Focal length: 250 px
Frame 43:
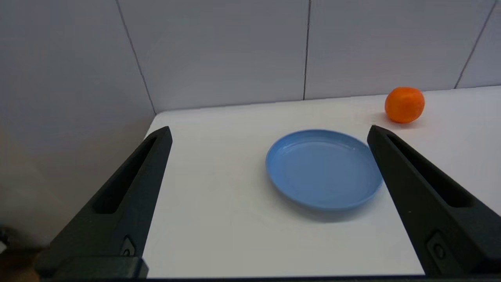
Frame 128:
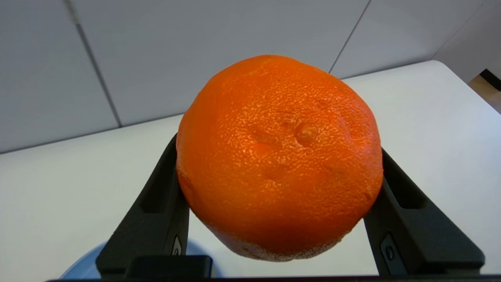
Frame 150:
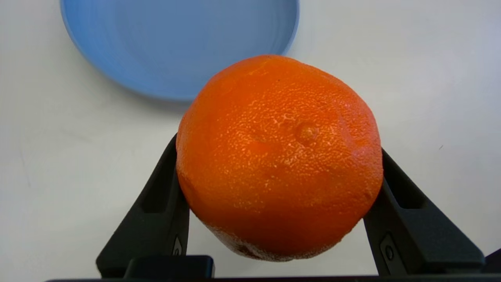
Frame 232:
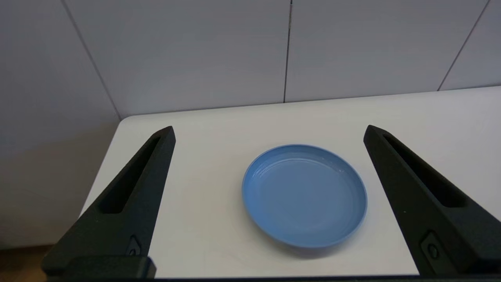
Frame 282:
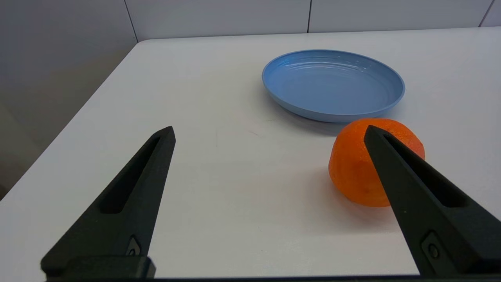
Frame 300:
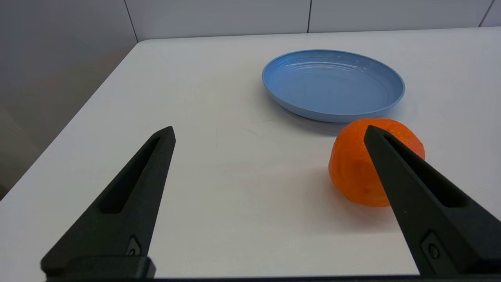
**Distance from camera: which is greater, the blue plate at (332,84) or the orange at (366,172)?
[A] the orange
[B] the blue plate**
[B] the blue plate

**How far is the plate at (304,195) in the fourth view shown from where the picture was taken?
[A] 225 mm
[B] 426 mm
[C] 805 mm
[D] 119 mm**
[B] 426 mm

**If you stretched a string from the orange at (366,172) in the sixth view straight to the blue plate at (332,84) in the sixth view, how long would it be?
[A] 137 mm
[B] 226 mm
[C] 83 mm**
[B] 226 mm

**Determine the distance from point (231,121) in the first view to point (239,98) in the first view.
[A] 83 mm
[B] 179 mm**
[A] 83 mm

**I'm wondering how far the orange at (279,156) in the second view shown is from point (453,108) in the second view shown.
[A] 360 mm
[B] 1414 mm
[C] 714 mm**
[C] 714 mm

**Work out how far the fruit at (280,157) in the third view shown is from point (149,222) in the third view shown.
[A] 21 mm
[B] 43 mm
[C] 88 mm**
[B] 43 mm

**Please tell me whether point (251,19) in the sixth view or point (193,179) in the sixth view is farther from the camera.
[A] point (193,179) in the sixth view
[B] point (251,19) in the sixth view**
[B] point (251,19) in the sixth view

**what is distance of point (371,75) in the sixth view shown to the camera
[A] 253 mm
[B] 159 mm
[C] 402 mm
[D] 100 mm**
[C] 402 mm

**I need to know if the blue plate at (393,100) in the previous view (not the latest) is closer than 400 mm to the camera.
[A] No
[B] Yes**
[B] Yes

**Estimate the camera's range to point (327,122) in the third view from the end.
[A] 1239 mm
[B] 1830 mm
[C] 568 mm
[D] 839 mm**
[C] 568 mm

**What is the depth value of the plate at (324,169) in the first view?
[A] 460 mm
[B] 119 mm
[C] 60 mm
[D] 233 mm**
[A] 460 mm

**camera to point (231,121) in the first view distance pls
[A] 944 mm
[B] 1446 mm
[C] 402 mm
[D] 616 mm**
[D] 616 mm

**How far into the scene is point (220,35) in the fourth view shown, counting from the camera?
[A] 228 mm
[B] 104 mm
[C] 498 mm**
[C] 498 mm

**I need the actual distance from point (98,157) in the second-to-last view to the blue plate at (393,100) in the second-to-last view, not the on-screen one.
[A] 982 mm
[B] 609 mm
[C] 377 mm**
[C] 377 mm

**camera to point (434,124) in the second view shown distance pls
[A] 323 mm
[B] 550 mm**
[B] 550 mm

